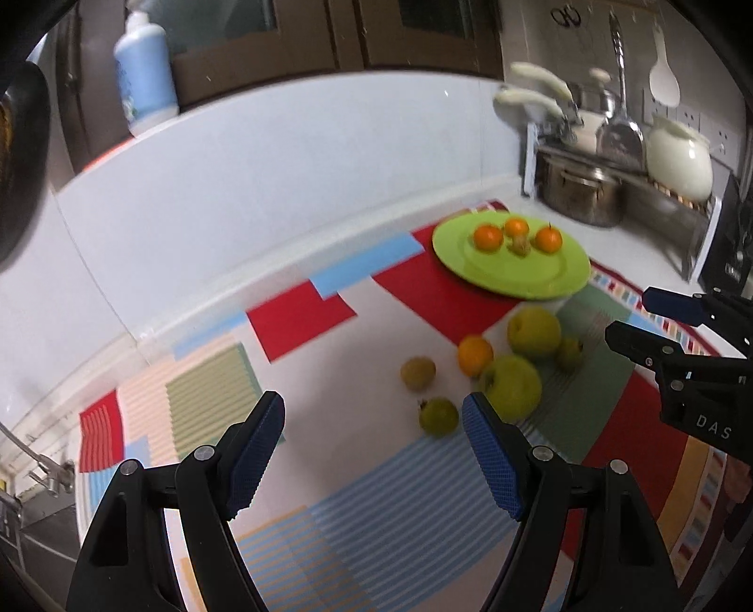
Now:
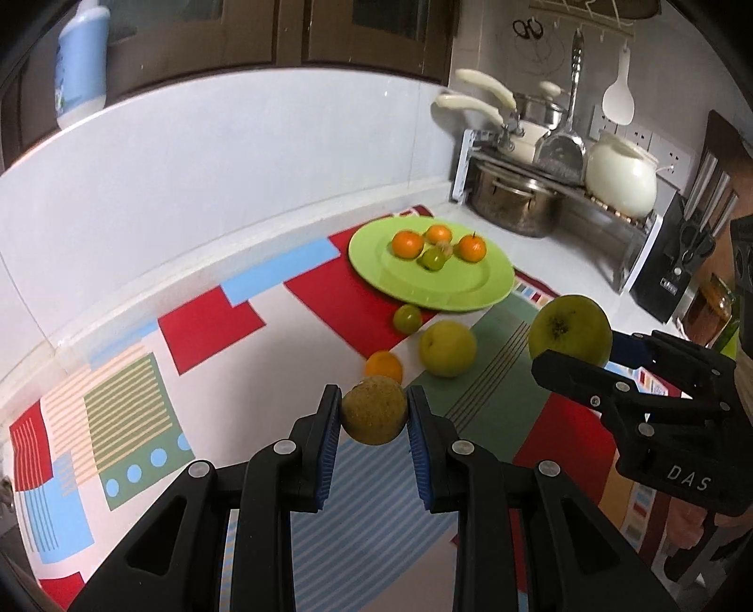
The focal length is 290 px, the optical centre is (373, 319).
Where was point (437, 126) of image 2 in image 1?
[501, 122]
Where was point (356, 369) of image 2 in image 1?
[448, 355]
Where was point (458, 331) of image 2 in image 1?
[543, 316]
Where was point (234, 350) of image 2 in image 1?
[326, 339]
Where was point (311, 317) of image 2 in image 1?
[401, 307]
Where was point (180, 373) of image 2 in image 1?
[270, 361]
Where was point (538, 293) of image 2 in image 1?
[612, 282]
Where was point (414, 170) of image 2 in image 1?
[485, 166]
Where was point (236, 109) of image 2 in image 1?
[313, 113]
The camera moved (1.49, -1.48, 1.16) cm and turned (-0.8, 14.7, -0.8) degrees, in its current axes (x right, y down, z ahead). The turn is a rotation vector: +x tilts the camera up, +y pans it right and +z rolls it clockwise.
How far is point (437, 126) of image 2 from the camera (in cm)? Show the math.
Match in image 1: (501, 122)
Lens distortion: too large to triangulate
Estimated depth ≈ 43.2 cm
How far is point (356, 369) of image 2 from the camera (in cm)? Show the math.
Match in image 1: (448, 355)
Lens distortion: small
Corrected for the turn = (448, 355) rotated by (0.8, -14.7, 0.8) degrees = (371, 350)
Parallax in y = 350 - 369 = -19 px
Pixels from centre = 350 - 319 = 31 px
Depth = (focal length · move down - pixels from centre · move ahead) / parallax = (290 · (-1.48) - 31 · 1.16) / (-19) = (-429.2 - 35.96) / (-19) = -465.16 / (-19) = 24.5 cm
